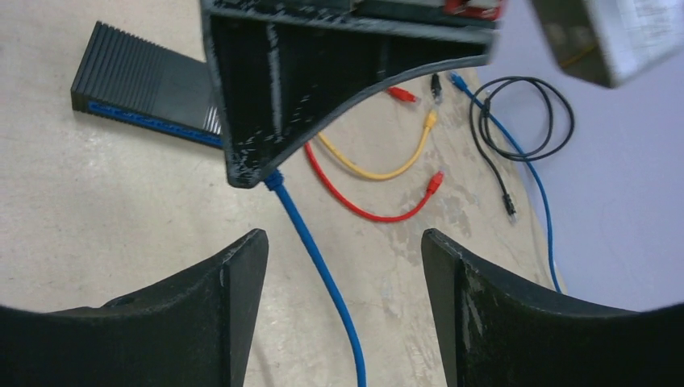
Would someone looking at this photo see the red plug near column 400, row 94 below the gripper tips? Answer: no
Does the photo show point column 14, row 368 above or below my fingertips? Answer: below
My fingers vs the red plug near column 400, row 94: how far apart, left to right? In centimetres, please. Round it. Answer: 7 to the right
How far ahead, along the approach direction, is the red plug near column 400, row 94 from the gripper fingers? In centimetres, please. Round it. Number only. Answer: 33
